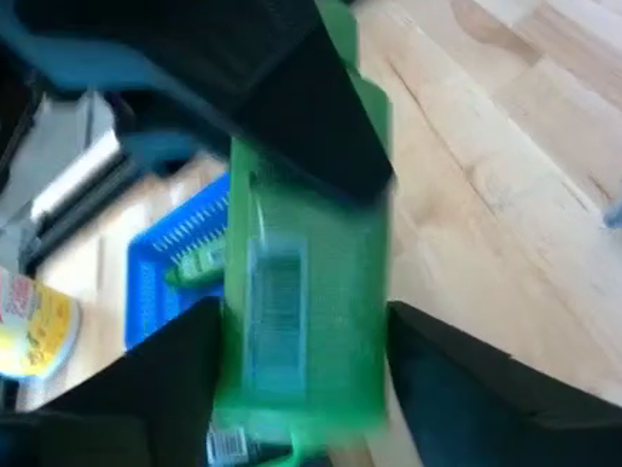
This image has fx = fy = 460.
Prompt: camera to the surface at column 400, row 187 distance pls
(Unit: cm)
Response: 36.4

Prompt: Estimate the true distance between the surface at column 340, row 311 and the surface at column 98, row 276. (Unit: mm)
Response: 509

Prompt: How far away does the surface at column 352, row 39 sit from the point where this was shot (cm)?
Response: 10.3

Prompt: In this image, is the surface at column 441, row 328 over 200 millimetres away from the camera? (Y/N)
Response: N.

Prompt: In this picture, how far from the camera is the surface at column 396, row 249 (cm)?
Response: 33.9

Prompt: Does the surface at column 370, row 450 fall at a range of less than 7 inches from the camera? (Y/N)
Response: N.

